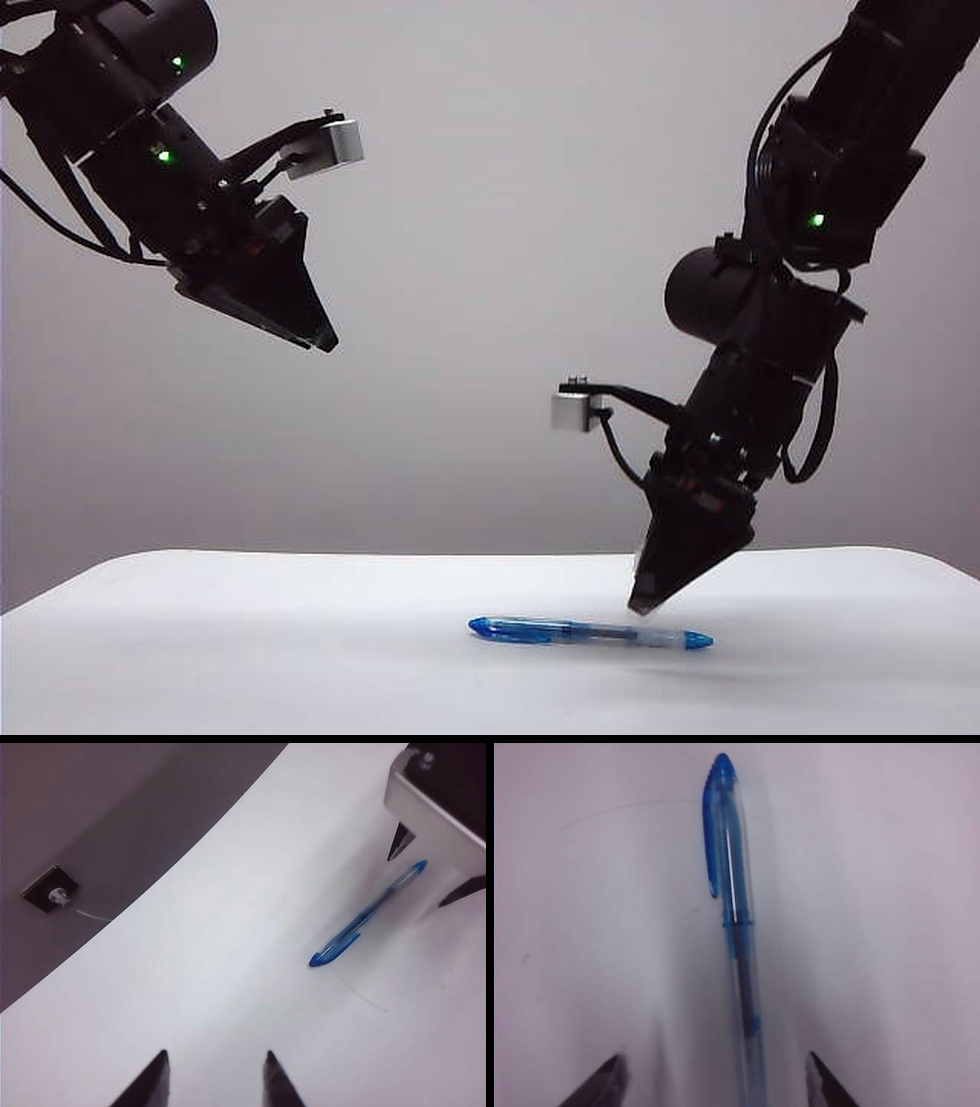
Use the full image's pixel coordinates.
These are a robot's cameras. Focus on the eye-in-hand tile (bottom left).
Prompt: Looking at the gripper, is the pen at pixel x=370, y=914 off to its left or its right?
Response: right

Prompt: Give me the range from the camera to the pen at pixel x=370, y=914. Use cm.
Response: 31.8 cm

